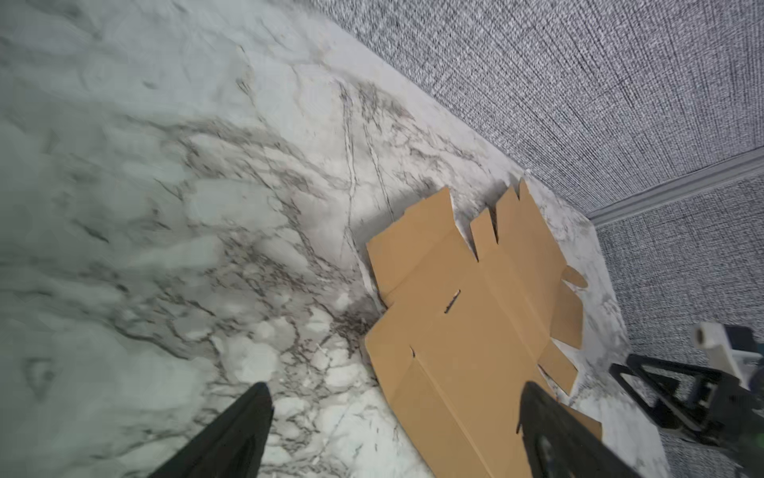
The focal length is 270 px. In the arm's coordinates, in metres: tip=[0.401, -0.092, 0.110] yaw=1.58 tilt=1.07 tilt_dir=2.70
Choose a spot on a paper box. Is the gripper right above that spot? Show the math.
Paper box: pixel (476, 331)
Spot straight below the gripper: (294, 388)
Error right in the picture: about 0.187 m
Error up in the picture: about 0.047 m
Picture right, in the arm's axes = (cos(yaw), sin(yaw)) = (cos(1.58), sin(1.58)) = (-0.009, 1.000)
Picture up, in the arm's axes = (-sin(yaw), cos(yaw)) = (-1.000, -0.009)
Move = error right * picture right + error up * picture up = 0.187 * (-0.009, 1.000) + 0.047 * (-1.000, -0.009) = (-0.049, 0.187) m
New position = tip + move = (0.401, -0.092) + (-0.049, 0.187) = (0.352, 0.095) m
Length of the move = sqrt((-0.049)^2 + 0.187^2) = 0.193 m
Lined up (within 0.02 m)? 0.193 >= 0.02, so no
